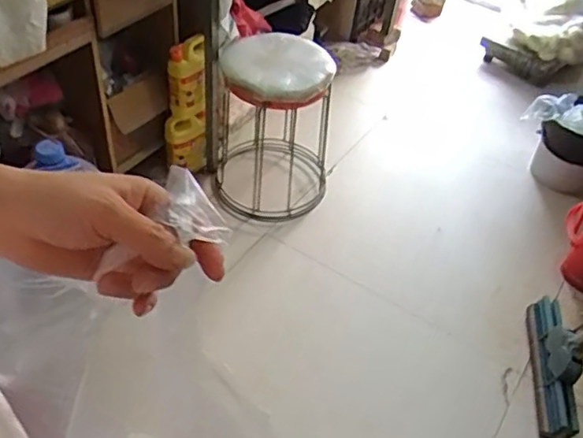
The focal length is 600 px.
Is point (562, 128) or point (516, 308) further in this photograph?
point (562, 128)

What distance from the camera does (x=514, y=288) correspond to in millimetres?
1681

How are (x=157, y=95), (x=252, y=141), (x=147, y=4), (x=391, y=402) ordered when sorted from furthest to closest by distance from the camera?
(x=252, y=141), (x=157, y=95), (x=391, y=402), (x=147, y=4)

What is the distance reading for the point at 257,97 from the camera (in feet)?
5.03

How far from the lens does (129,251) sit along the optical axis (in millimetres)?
354

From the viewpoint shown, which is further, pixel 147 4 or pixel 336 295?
pixel 336 295

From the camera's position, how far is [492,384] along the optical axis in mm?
1494

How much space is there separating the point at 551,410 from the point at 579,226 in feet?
1.58

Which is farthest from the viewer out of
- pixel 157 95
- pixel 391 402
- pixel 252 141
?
pixel 252 141

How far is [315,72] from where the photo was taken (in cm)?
156.2

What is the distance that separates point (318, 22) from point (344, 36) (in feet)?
0.48

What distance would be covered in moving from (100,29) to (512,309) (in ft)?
4.13

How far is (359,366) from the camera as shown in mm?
1572

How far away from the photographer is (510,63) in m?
2.26

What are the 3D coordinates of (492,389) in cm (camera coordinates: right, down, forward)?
(49.2, 41.9, 148.3)

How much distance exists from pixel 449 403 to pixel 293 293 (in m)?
0.50

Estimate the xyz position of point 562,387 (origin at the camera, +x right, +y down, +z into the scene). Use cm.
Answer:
(62.6, 38.9, 139.9)

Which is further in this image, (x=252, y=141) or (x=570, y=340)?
(x=252, y=141)

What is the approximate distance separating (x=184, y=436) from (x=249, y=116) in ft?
4.71

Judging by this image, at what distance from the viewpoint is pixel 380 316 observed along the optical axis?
63.59 inches

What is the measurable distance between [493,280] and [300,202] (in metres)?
0.61

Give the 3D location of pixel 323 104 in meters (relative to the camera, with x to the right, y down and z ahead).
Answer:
(0.088, -0.315, 1.660)

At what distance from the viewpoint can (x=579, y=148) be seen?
1.84 metres
